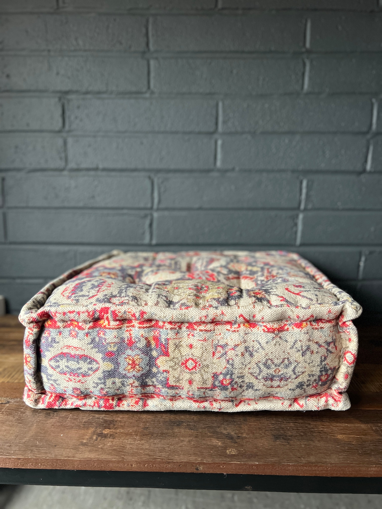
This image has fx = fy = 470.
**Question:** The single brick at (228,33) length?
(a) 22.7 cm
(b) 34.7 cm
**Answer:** (b)

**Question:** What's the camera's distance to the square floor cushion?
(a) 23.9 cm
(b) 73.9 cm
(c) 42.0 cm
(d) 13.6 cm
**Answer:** (b)

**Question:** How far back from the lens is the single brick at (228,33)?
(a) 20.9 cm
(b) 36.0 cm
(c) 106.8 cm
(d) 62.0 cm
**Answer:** (c)

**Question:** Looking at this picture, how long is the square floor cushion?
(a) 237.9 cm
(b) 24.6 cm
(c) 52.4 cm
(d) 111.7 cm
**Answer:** (c)

